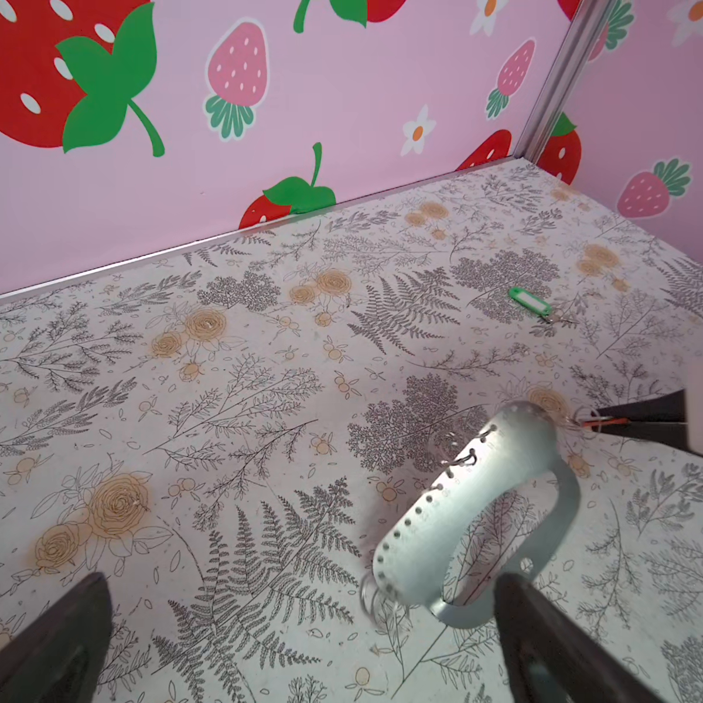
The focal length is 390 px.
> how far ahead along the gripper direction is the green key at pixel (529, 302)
0.358 m
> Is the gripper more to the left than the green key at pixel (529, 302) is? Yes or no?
yes
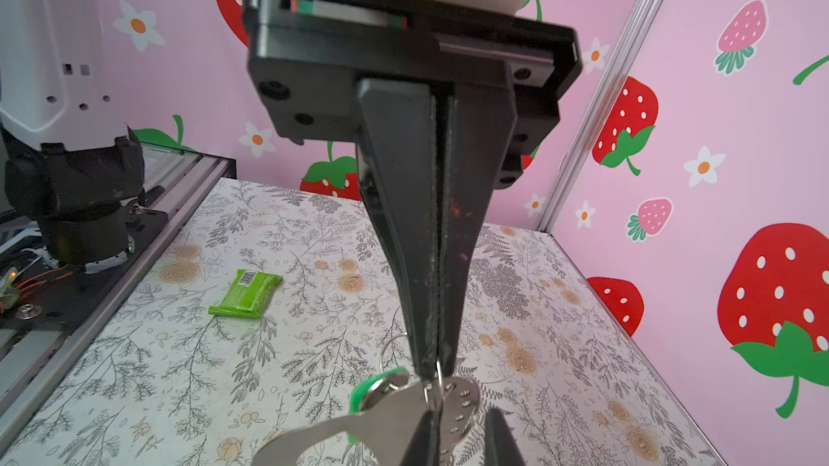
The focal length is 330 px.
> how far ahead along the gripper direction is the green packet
0.271 m
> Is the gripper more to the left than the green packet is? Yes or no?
no
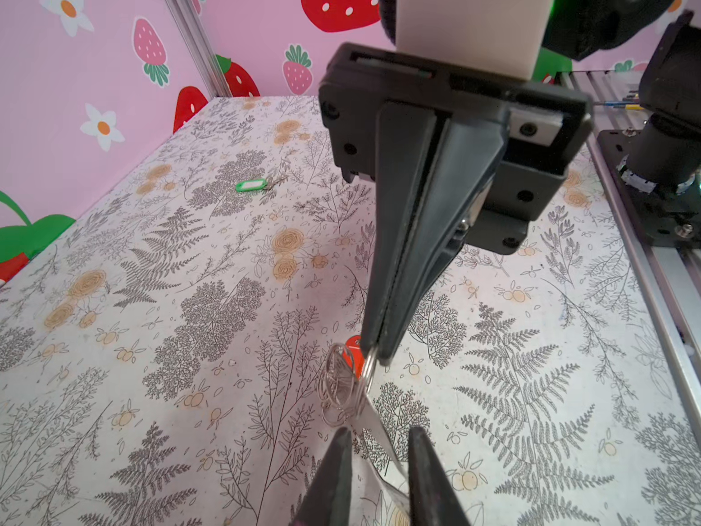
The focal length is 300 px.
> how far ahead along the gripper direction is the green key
0.384 m
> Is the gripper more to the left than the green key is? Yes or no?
no
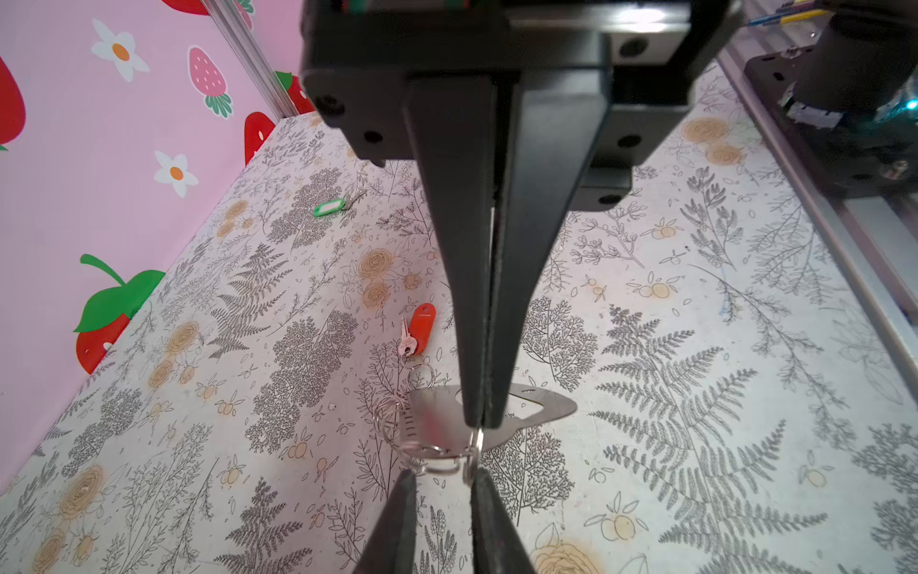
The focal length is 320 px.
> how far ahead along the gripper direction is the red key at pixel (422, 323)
0.189 m
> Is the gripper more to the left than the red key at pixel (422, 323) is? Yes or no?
no
